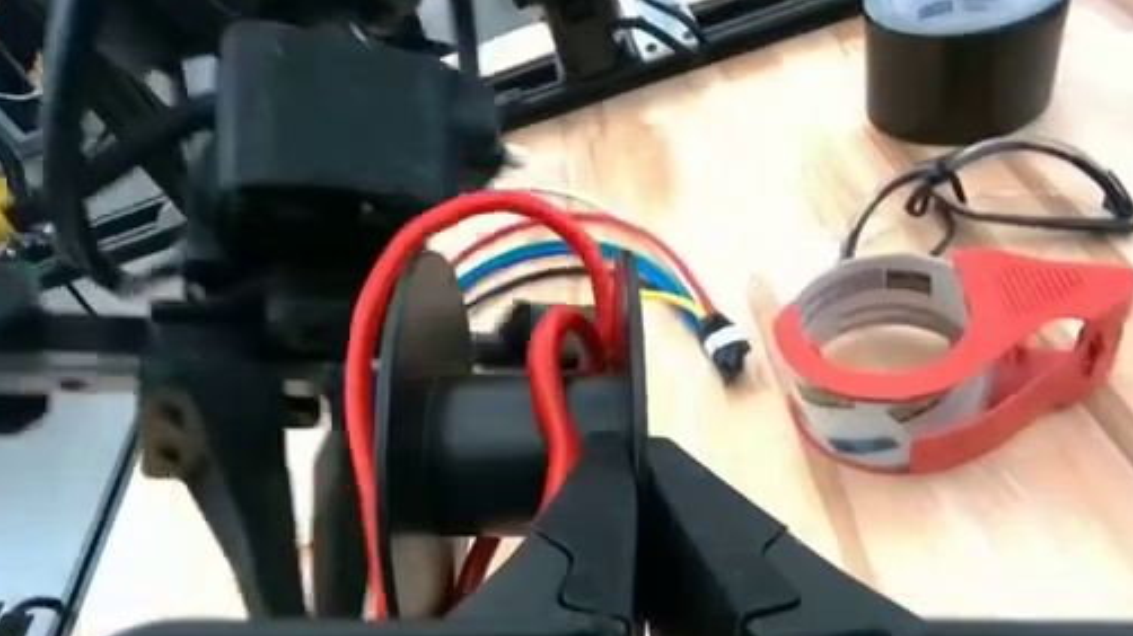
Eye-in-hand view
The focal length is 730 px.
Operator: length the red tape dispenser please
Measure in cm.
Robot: 13.1
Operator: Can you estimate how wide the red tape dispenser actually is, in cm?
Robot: 8.8
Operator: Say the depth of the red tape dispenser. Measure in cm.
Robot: 28.6
